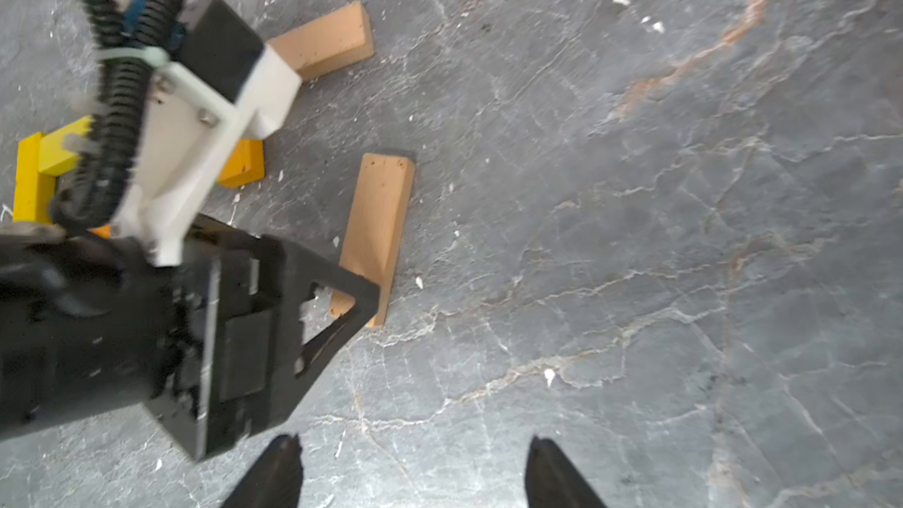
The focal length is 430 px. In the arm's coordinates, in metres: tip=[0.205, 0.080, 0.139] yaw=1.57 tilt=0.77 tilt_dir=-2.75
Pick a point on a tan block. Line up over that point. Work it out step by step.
Tan block: pixel (387, 174)
Going straight down, the gripper lands at: (511, 383)
Offset right in the picture ~ -0.064 m
Offset up in the picture ~ 0.104 m
Picture right, in the arm's axes = (cos(yaw), sin(yaw)) = (cos(1.57), sin(1.57)) = (0.001, 1.000)
Picture up, in the arm's axes = (-sin(yaw), cos(yaw)) = (-1.000, 0.001)
Move = offset right * picture right + offset up * picture up = -0.064 * (0.001, 1.000) + 0.104 * (-1.000, 0.001) = (-0.104, -0.064) m
Goal = tip + move = (0.205, 0.080) + (-0.104, -0.064) = (0.101, 0.016) m
Length of the move = sqrt((-0.104)**2 + (-0.064)**2) = 0.122 m
Lined up already (within 0.02 m)? 0.122 >= 0.02, so no
